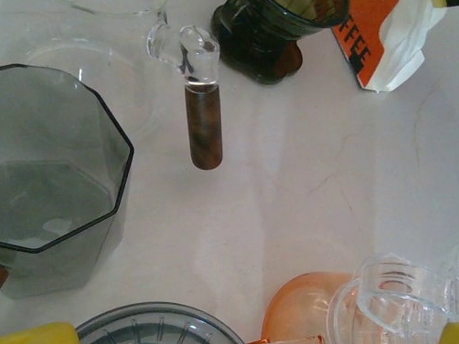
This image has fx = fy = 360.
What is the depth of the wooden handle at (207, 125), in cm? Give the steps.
Real size ≈ 2.0 cm
Opposite edges: (188, 127), (220, 125)
Size in pixels = √((220 - 188)² + (127 - 125)²) = 32 px
Distance from the camera = focal length × real size / size in pixels = 360 × 2.0 / 32 = 22.5 cm
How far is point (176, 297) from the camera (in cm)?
24.1
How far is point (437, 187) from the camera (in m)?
0.405
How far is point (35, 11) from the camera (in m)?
0.270
